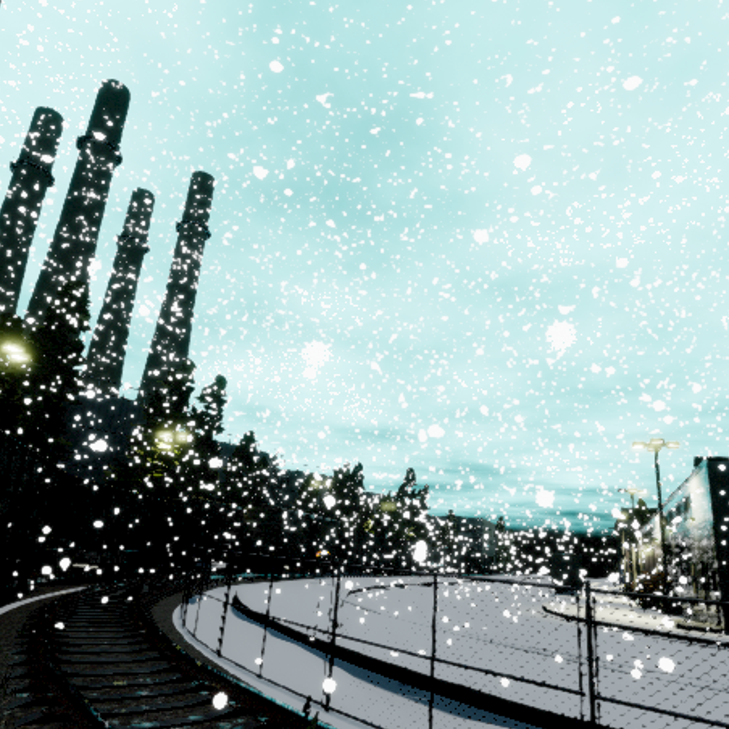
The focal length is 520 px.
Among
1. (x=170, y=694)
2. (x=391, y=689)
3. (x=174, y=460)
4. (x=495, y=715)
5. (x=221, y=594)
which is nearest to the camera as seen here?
(x=170, y=694)

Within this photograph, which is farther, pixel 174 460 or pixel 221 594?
pixel 174 460

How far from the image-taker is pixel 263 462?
188 ft

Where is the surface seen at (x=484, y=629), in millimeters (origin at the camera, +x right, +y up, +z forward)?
(4590, -10269, 19026)

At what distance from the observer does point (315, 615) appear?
17.1 metres

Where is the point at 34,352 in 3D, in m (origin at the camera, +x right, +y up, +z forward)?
(-22.92, 0.60, 35.89)

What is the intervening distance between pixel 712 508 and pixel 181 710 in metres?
25.5

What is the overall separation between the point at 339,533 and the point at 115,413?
892 inches

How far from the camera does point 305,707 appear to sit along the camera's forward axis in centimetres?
335

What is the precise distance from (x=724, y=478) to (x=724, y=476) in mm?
81

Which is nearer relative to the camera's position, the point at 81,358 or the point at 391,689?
the point at 391,689

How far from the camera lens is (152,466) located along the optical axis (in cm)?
3857

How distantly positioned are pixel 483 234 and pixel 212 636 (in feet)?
39.6

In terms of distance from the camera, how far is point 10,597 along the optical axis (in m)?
16.1

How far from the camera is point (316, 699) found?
7849 millimetres

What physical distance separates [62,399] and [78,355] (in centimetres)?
367

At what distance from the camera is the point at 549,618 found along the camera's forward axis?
25.8 metres

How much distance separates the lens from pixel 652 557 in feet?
193

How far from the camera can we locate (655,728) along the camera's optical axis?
717cm

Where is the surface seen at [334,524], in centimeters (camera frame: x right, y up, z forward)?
(-273, -1476, 4556)

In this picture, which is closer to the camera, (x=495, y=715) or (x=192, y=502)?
(x=495, y=715)

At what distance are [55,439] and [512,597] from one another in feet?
121

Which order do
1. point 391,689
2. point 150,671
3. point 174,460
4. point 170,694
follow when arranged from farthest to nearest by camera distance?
point 174,460 > point 391,689 > point 150,671 > point 170,694
